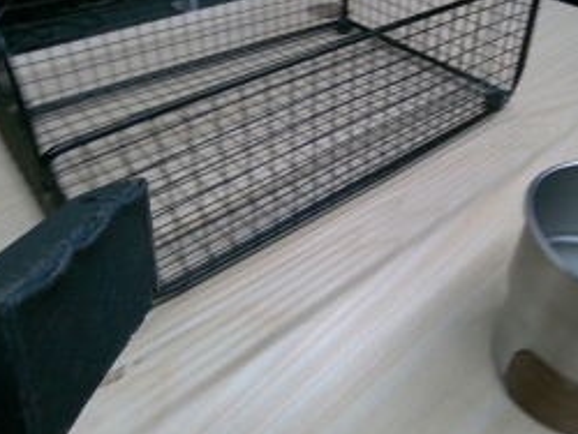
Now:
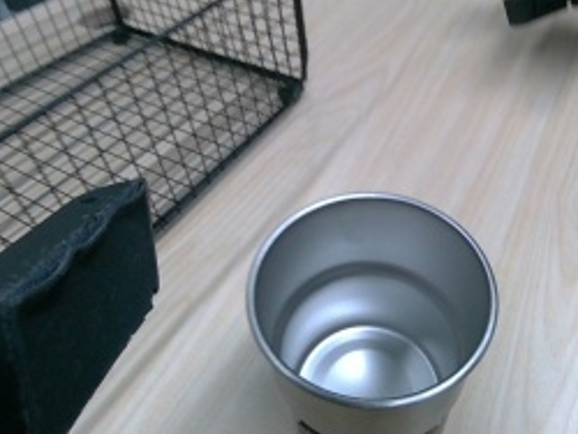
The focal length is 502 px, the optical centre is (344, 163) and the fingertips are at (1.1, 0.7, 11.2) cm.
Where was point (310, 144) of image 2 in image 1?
[512, 147]
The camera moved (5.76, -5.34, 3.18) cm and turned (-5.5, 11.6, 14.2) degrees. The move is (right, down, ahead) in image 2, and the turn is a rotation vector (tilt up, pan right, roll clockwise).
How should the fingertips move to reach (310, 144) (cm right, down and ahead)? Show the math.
In image 1: (512, 147)
Lens distortion: small
Without the rotation = (512, 147) rotated by (5.5, -11.6, -14.2) degrees = (392, 73)
Disparity in x = 392 - 310 = 82 px
Pixels from centre = 392 - 344 = 48 px
Depth = (focal length × move right - pixels from centre × move ahead) / disparity = (502 × 5.76 - 48 × 3.18) / 82 = (2891.52 - 152.64) / 82 = 2738.88 / 82 = 33.4 cm
Right of the camera = (x - centre x) × depth / focal length = (310 - 344) × 33.4 / 502 = -2.3 cm
Down from the camera = (y - centre y) × depth / focal length = (144 - 163) × 33.4 / 502 = -1.3 cm
From the fingertips = (right, down, depth) - fingertips = (-2.3, -1.3, 33.4) - (1.1, 0.7, 11.2) = (-3.4, -2.0, 22.2) cm
Between the fingers? no
